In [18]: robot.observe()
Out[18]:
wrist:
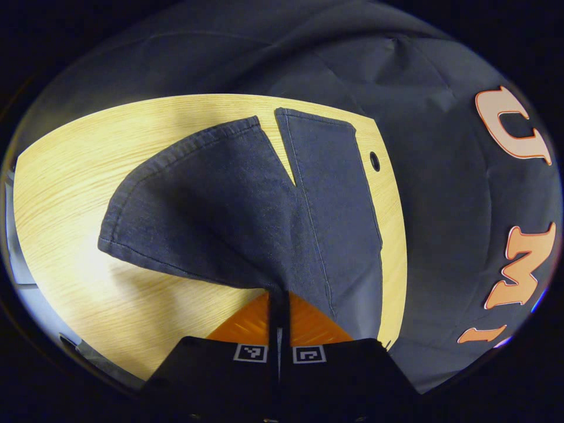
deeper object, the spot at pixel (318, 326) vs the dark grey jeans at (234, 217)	The dark grey jeans at (234, 217).
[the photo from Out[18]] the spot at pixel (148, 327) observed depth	10.9 cm.
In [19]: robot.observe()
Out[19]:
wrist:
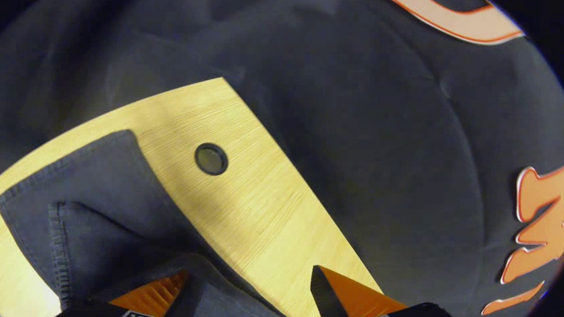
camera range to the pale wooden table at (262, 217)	35.6 cm.
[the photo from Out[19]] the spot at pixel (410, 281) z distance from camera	43.1 cm.
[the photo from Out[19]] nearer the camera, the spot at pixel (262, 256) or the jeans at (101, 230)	The jeans at (101, 230).
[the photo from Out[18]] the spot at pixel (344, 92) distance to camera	56.9 cm.
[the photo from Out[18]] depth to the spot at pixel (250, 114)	21.1 cm.
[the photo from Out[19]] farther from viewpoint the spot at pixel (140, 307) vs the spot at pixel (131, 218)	The spot at pixel (131, 218).
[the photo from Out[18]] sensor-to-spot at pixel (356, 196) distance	35.1 cm.
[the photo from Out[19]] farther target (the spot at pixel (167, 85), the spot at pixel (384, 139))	The spot at pixel (167, 85).
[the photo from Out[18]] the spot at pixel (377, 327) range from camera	38.9 cm.
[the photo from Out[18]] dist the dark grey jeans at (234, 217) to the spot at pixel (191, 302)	10.5 cm.
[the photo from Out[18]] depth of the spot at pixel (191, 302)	14.4 cm.
